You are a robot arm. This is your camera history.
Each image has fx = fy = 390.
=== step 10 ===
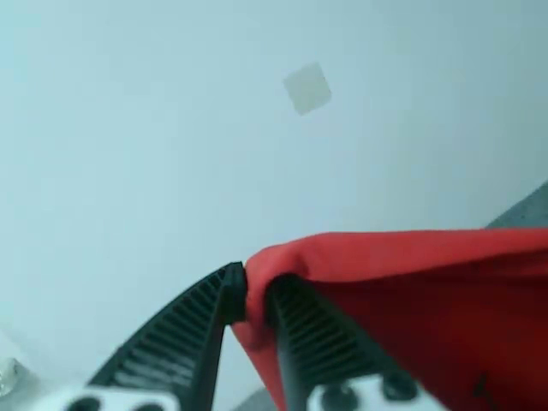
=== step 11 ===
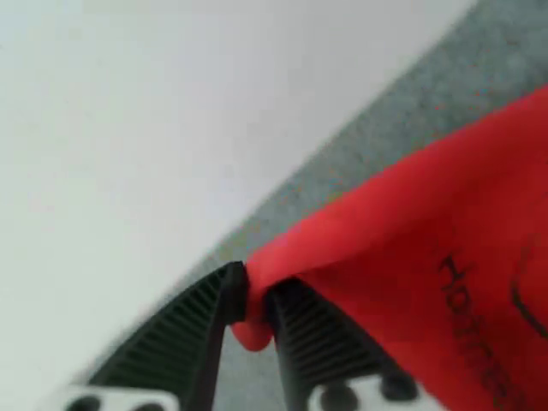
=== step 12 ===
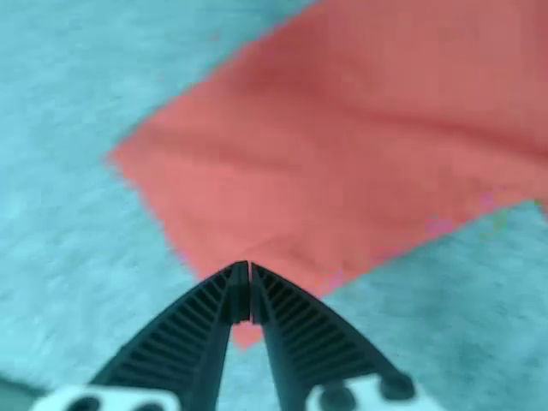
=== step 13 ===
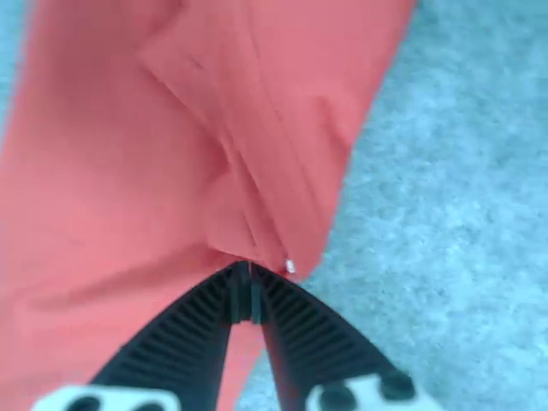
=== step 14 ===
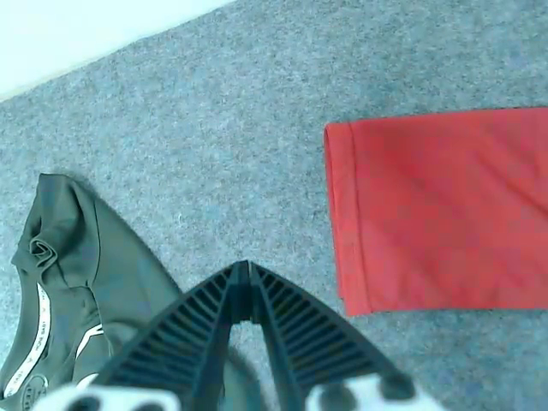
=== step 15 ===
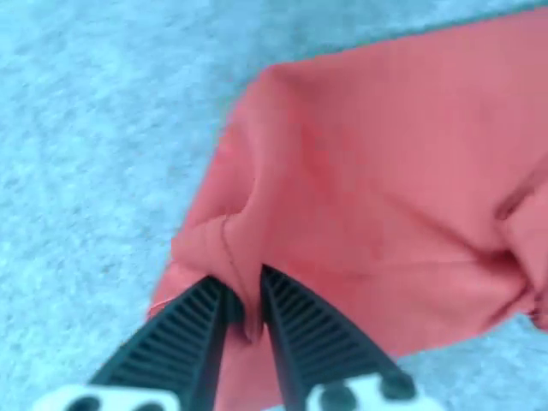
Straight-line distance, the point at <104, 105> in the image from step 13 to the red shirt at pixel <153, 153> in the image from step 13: 0.028 m.
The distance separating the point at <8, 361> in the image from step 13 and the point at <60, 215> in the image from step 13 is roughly 0.089 m.
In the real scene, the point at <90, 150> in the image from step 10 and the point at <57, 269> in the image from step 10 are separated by 0.184 m, point to point.
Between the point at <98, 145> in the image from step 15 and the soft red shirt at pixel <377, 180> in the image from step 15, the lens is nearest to the soft red shirt at pixel <377, 180> in the image from step 15.
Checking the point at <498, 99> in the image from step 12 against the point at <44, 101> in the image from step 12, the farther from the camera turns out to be the point at <44, 101> in the image from step 12.
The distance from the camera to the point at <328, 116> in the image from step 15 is 0.172 m.
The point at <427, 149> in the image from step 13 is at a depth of 0.163 m.
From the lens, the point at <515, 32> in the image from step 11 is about 0.267 m away.
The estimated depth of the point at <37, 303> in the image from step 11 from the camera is 0.309 m.
